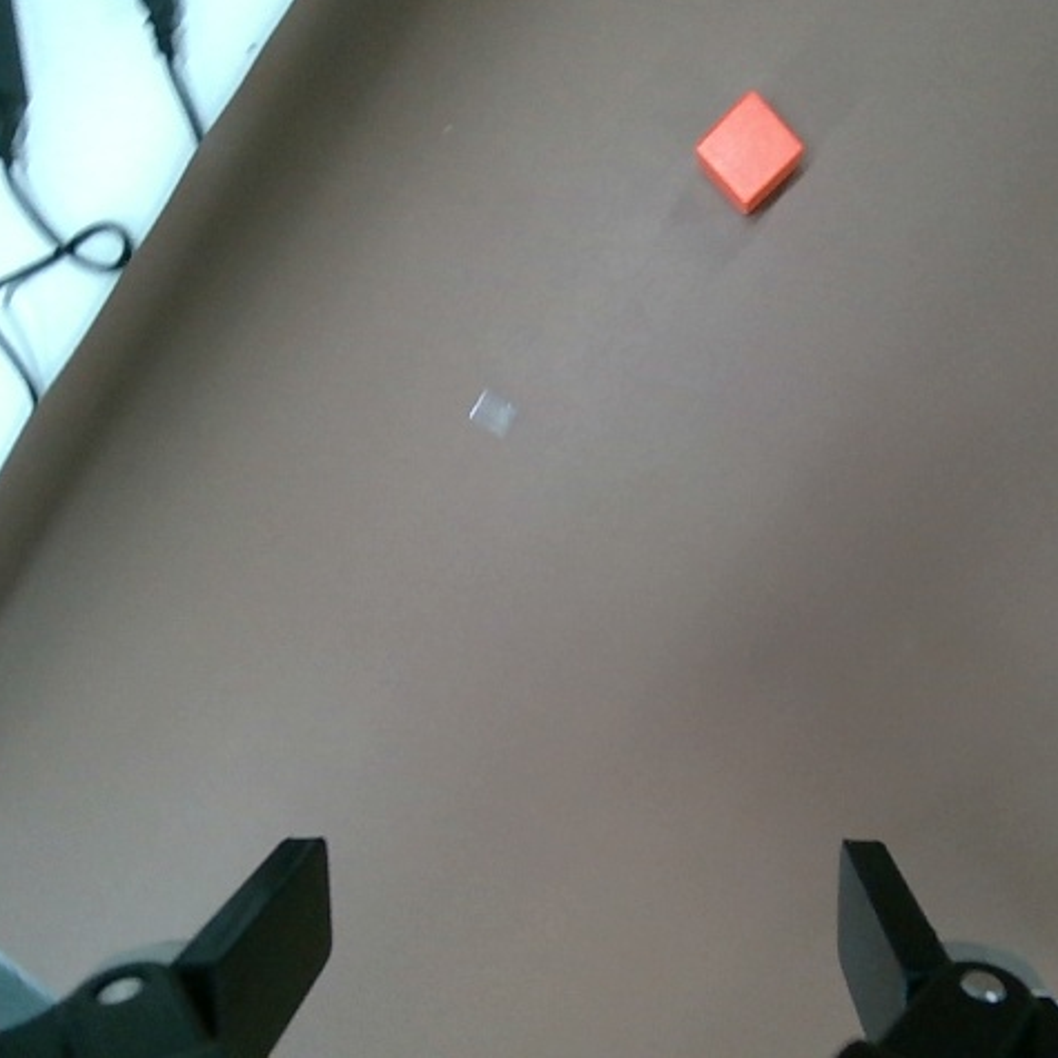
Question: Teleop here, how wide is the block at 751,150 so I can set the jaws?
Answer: 5.3 cm

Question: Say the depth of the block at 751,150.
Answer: 52.7 cm

